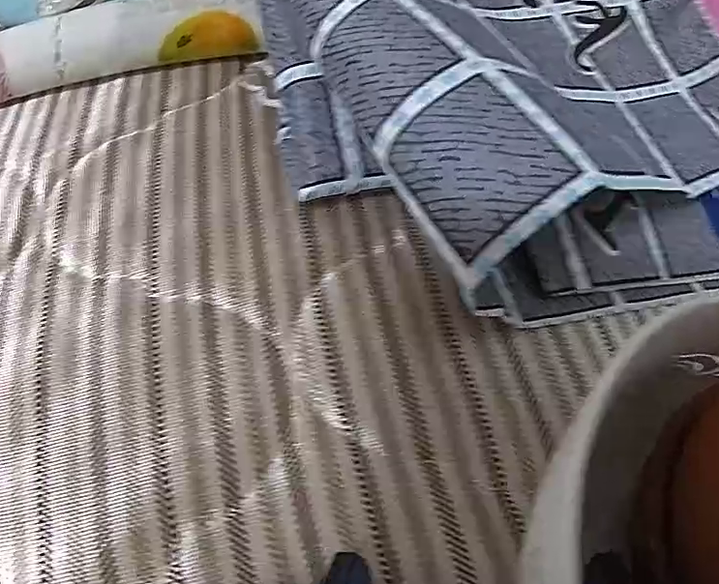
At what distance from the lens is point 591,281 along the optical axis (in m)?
0.17

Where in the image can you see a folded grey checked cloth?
(584, 114)

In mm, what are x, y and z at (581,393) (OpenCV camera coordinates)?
(61, 27, 154)

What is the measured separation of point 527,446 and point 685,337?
2.21 inches

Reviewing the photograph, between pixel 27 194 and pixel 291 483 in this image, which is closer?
pixel 291 483

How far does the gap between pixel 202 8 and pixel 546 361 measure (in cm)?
18.4

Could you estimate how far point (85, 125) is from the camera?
0.20 m

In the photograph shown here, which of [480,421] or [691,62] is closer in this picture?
[480,421]

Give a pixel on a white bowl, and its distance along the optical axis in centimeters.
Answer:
(564, 520), 7.4 centimeters

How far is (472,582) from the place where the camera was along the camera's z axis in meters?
0.12

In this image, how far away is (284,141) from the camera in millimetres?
201

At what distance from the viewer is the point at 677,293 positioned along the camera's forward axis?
0.595 feet

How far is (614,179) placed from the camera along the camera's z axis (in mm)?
131

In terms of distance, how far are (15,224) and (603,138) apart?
18.0 cm

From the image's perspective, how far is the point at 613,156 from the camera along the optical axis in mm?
140

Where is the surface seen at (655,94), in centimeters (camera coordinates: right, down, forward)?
(10.6, -8.0, 19.7)

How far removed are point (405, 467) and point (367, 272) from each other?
6.0 centimetres

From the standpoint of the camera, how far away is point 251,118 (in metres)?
0.21

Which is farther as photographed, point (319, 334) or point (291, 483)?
point (319, 334)
